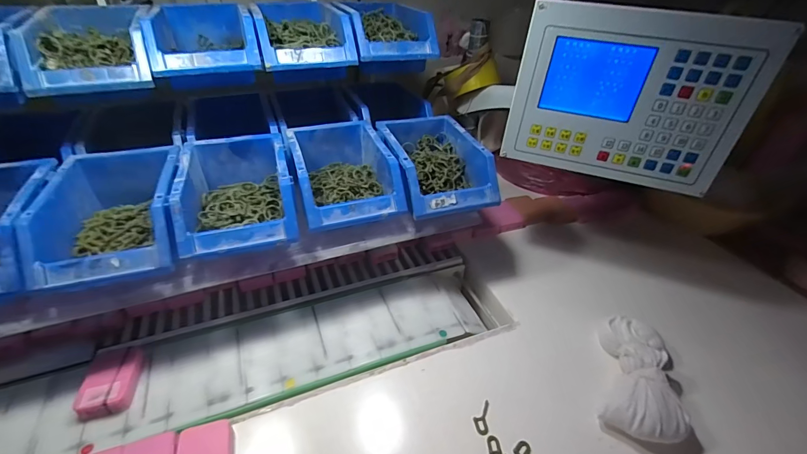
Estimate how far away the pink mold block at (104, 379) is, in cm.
40.4
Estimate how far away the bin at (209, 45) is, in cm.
51.4
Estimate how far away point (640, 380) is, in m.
0.405
